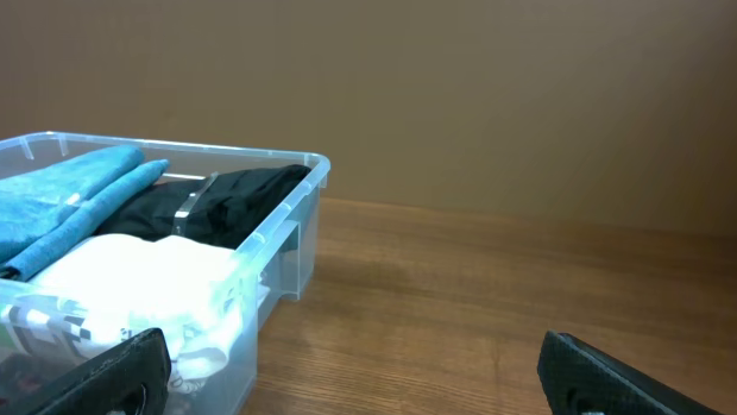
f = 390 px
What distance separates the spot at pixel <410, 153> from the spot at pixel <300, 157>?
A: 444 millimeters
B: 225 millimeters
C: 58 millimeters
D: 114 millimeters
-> B: 225 millimeters
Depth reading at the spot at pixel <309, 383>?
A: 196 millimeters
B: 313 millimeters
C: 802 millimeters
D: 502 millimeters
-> B: 313 millimeters
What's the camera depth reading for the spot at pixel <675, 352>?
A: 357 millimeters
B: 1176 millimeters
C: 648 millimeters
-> A: 357 millimeters
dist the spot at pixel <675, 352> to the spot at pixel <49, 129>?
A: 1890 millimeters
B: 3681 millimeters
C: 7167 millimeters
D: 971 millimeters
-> D: 971 millimeters
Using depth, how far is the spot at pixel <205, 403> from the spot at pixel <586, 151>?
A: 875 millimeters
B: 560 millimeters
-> B: 560 millimeters
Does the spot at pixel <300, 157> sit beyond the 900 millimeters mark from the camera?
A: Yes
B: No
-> B: No
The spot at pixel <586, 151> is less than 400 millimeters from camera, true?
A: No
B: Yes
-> A: No
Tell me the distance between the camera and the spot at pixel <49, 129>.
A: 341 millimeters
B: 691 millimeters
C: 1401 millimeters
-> B: 691 millimeters
